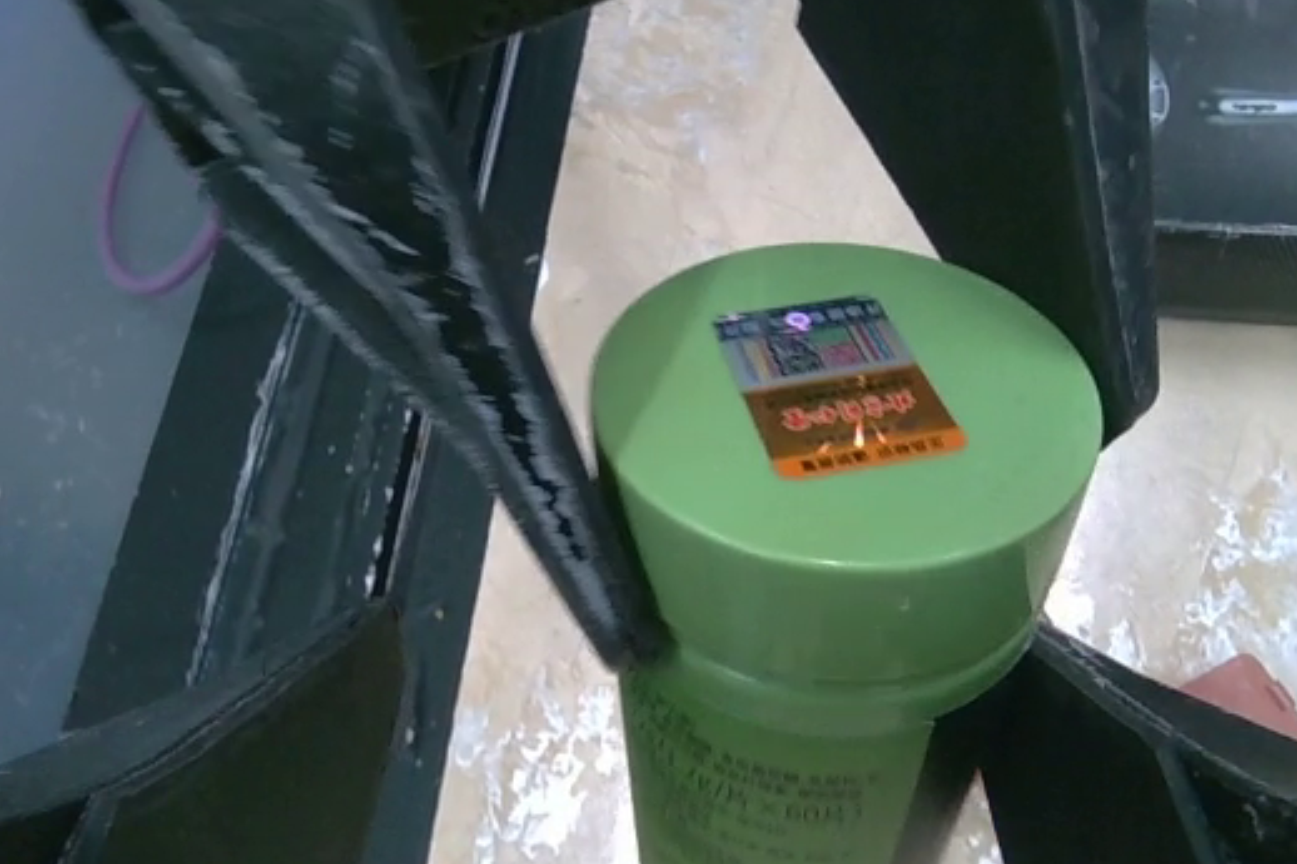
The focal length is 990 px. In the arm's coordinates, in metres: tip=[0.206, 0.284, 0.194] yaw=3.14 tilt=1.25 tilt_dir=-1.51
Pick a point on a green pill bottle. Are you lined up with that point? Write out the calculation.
Green pill bottle: at (850, 437)
Going straight down, the gripper lands at: (679, 619)
Offset right in the picture ~ 0.027 m
Offset up in the picture ~ 0.000 m
Picture right, in the arm's axes = (cos(yaw), sin(yaw)) = (cos(3.14), sin(3.14)) = (-1.000, 0.002)
Picture up, in the arm's axes = (-sin(yaw), cos(yaw)) = (-0.002, -1.000)
Move = offset right * picture right + offset up * picture up = 0.027 * (-1.000, 0.002) + 0.000 * (-0.002, -1.000) = (-0.027, 0.000) m
Target = tip + move = (0.206, 0.284) + (-0.027, 0.000) = (0.179, 0.284) m
Distance to move = sqrt((-0.027)**2 + 0.000**2) = 0.027 m
Lined up (within 0.02 m)? 0.027 >= 0.02, so no
